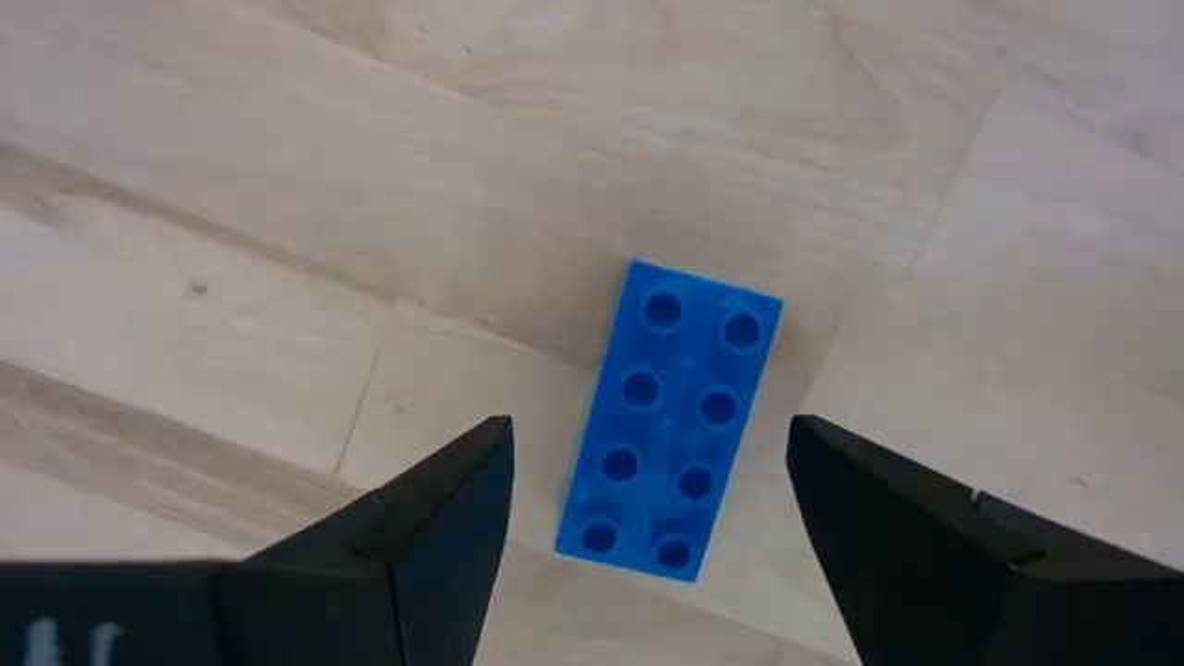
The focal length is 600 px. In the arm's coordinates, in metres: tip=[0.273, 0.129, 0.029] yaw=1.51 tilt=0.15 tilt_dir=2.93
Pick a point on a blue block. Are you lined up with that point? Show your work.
Blue block: at (692, 324)
Going straight down, the gripper lands at: (643, 412)
Error right in the picture ~ 0.010 m
Error up in the picture ~ 0.018 m
Picture right, in the arm's axes = (cos(yaw), sin(yaw)) = (cos(1.51), sin(1.51)) = (0.061, 0.998)
Picture up, in the arm's axes = (-sin(yaw), cos(yaw)) = (-0.998, 0.061)
Move = error right * picture right + error up * picture up = 0.010 * (0.061, 0.998) + 0.018 * (-0.998, 0.061) = (-0.017, 0.011) m
Target = tip + move = (0.273, 0.129) + (-0.017, 0.011) = (0.256, 0.140) m
Distance to move = sqrt((-0.017)**2 + 0.011**2) = 0.02025 m
Lined up (within 0.02 m)? 0.02025 >= 0.02, so no
